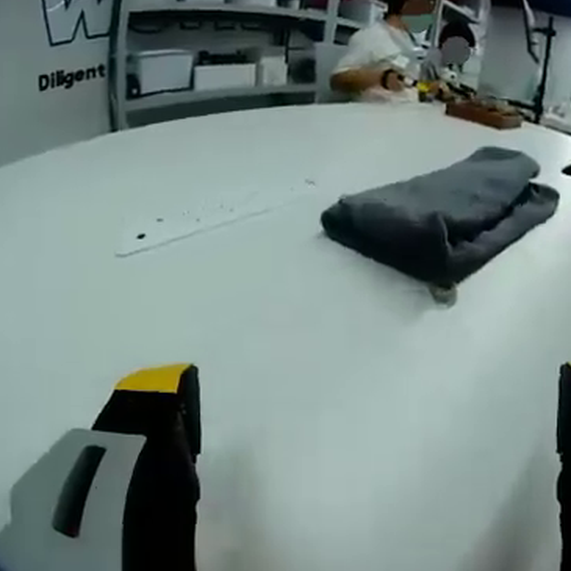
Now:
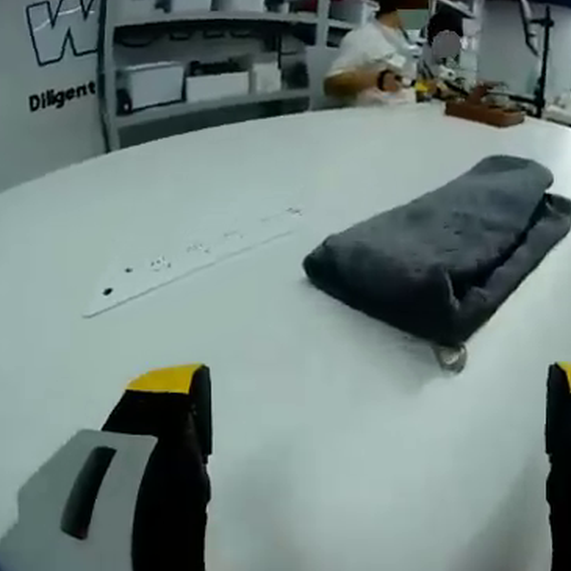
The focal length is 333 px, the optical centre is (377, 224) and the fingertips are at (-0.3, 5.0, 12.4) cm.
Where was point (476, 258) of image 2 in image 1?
[468, 217]
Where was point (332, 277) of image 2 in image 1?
[347, 229]
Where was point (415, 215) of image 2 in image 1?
[417, 188]
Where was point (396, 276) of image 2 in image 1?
[400, 221]
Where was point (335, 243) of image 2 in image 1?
[349, 200]
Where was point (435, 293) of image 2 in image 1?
[433, 239]
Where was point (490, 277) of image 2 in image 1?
[479, 236]
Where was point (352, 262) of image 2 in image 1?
[364, 213]
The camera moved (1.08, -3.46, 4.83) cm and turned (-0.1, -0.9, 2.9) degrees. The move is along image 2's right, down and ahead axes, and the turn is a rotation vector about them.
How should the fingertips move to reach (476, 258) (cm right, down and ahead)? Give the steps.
Match in image 1: (468, 217)
Lens distortion: small
Corrected for the turn = (468, 217) rotated by (0.1, 0.9, -2.9) degrees = (473, 212)
Shift in y = 212 - 258 = -46 px
Pixels from centre = 212 - 224 = -12 px
Depth = (focal length · move down - pixels from centre · move ahead) / shift = (333 · (-3.46) - (-12) · 4.83) / (-46) = (-1152.18 - (-57.96)) / (-46) = -1094.22 / (-46) = 23.8 cm
Right of the camera ≈ 7.3 cm
Down from the camera ≈ 2.5 cm
From the fingertips = (right, down, depth) - fingertips = (7.3, 2.5, 23.8) - (-0.3, 5.0, 12.4) = (7.6, -2.5, 11.4) cm
Is that point where the fingertips would close? no
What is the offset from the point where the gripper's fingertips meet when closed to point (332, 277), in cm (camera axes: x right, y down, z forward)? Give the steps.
Match in image 1: (347, 229)
Lens distortion: small
Corrected for the turn = (347, 229) rotated by (0.1, 0.9, -2.9) degrees = (353, 230)
Shift in y = 230 - 277 = -47 px
Pixels from centre = 230 - 224 = 6 px
Depth = (focal length · move down - pixels from centre · move ahead) / shift = (333 · (-3.46) - 6 · 4.83) / (-47) = (-1152.18 - 28.98) / (-47) = -1181.16 / (-47) = 25.1 cm
Right of the camera = (x - centre x) · depth / focal length = (332 - 377) · 25.1 / 333 = -3.4 cm
Down from the camera = (y - centre y) · depth / focal length = (277 - 224) · 25.1 / 333 = 4.0 cm
From the fingertips = (right, down, depth) - fingertips = (-3.4, 4.0, 25.1) - (-0.3, 5.0, 12.4) = (-3.1, -1.0, 12.7) cm
Is that point where the fingertips would close? no
